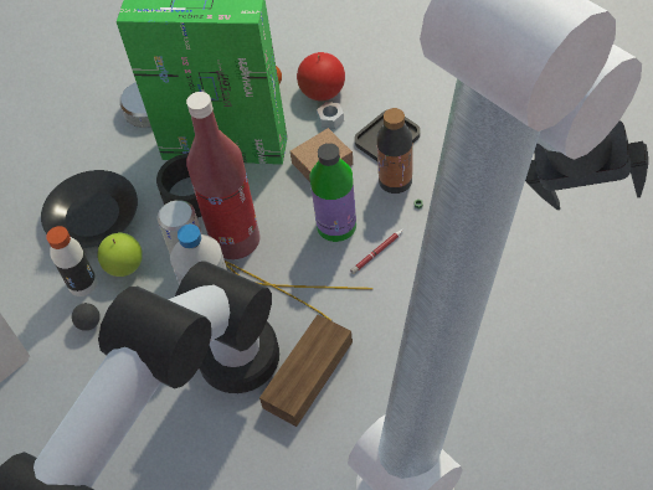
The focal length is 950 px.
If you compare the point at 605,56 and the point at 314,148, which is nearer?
the point at 605,56

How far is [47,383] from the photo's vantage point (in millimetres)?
1320

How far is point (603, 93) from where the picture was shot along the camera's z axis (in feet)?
2.40

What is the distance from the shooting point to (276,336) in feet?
4.27

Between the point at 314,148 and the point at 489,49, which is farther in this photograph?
the point at 314,148

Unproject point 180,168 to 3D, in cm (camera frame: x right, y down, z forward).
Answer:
(-22.9, -12.1, 149.3)

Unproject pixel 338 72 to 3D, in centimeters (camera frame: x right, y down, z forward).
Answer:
(1.9, -27.9, 154.3)

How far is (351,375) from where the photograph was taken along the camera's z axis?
1.29 metres

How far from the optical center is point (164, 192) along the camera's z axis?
1.44 metres

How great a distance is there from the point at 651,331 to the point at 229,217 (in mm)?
598

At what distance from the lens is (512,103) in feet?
2.12

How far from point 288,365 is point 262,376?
0.04 metres

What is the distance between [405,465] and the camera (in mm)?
1048

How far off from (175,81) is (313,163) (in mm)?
245

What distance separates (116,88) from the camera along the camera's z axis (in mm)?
1644

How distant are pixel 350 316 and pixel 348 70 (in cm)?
48.8

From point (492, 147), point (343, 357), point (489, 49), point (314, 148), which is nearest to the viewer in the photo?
point (489, 49)
